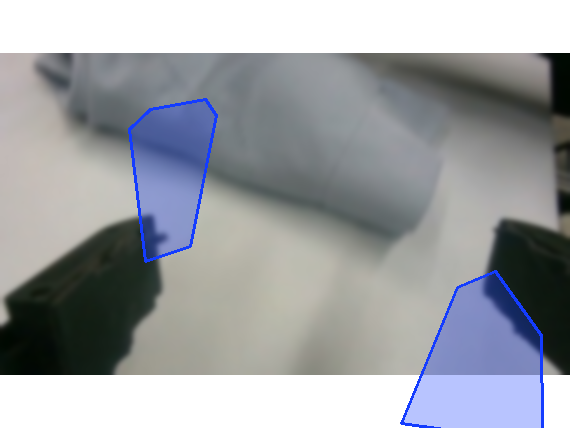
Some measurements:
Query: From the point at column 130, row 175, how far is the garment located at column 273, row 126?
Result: Approx. 108 mm.
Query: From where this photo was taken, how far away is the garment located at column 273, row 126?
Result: Approx. 210 mm.
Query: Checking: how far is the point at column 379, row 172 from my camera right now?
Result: Approx. 198 mm.
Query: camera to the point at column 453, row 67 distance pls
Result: Approx. 349 mm.
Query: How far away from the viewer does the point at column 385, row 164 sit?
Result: Approx. 197 mm.
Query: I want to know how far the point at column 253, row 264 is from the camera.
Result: Approx. 199 mm.
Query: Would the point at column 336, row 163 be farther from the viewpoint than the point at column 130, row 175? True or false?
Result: False.
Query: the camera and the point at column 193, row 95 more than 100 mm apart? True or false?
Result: True.
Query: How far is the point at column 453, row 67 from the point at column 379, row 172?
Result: Approx. 234 mm.
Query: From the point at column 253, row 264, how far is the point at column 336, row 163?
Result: Approx. 79 mm.
